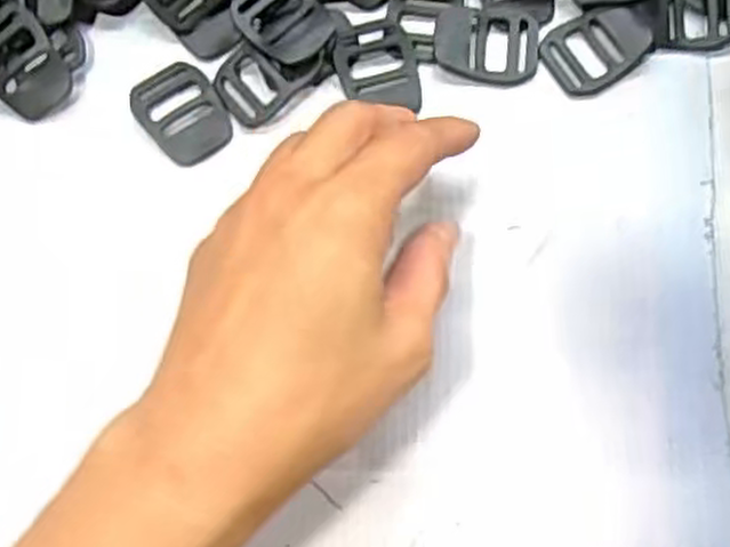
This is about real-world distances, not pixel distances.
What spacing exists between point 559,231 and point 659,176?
0.139ft

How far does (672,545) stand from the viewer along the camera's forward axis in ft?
0.897

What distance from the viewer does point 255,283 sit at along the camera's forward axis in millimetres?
214

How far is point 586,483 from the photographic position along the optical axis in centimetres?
27.9

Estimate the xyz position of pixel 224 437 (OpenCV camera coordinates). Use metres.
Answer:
(-0.033, 0.039, 0.202)

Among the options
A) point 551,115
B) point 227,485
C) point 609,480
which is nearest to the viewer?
point 227,485

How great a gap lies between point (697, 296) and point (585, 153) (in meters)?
0.063

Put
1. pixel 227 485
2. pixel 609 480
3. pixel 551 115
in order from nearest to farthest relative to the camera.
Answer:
pixel 227 485, pixel 609 480, pixel 551 115

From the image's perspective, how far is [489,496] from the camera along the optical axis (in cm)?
27.7

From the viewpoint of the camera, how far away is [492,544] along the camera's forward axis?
10.76 inches

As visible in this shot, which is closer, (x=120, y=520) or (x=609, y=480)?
(x=120, y=520)

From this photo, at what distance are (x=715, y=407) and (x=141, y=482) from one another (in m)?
0.188

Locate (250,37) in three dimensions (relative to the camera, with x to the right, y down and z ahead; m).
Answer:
(-0.042, -0.087, 0.311)

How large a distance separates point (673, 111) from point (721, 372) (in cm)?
9.6

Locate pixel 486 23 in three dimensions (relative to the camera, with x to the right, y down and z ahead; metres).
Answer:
(0.046, -0.094, 0.321)

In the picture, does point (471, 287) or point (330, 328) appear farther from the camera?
point (471, 287)

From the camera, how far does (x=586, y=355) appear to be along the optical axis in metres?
0.290

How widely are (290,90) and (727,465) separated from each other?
195mm

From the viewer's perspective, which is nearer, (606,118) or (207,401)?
(207,401)

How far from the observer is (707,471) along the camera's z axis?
11.02 inches

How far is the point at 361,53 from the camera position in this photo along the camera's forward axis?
0.318 meters

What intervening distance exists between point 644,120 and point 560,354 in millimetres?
94

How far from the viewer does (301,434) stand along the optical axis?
0.206 meters
